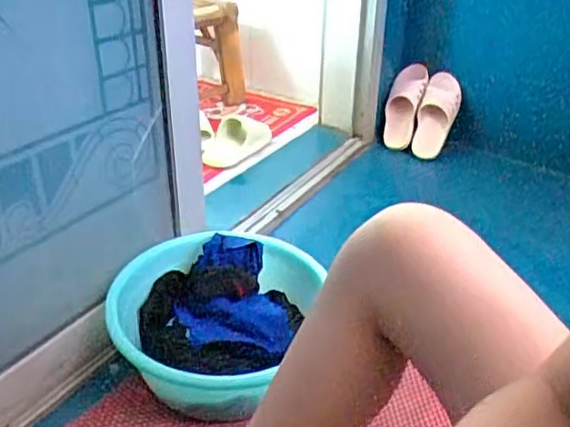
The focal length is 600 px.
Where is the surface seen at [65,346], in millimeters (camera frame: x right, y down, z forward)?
(-298, 181, 820)

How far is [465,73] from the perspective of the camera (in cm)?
146.4

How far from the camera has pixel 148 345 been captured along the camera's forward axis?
35.31 inches

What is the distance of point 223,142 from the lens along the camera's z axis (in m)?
1.41

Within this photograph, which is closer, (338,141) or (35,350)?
(35,350)

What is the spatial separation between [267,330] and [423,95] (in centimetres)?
83.9

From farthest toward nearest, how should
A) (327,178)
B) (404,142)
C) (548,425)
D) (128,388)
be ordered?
(404,142) > (327,178) > (128,388) > (548,425)

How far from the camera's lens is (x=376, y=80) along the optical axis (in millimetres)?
1459

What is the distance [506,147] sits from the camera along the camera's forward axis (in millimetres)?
1412

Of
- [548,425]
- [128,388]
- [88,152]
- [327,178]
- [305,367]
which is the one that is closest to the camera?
[548,425]

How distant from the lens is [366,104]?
4.871ft

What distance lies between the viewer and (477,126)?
4.684 feet

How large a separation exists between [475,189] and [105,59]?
0.96 meters

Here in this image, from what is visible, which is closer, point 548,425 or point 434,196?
point 548,425

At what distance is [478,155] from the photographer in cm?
142.1

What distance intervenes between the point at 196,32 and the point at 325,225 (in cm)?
56.9

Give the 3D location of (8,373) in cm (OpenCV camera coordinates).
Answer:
(-34.9, 20.3, 76.1)

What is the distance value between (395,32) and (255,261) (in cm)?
75.4

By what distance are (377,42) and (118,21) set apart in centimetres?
86.2

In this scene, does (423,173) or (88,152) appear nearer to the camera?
(88,152)

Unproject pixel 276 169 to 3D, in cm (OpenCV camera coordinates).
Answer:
(-1.9, -10.5, 143.6)

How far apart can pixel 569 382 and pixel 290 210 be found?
924 millimetres

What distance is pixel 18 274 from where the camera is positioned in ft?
2.50
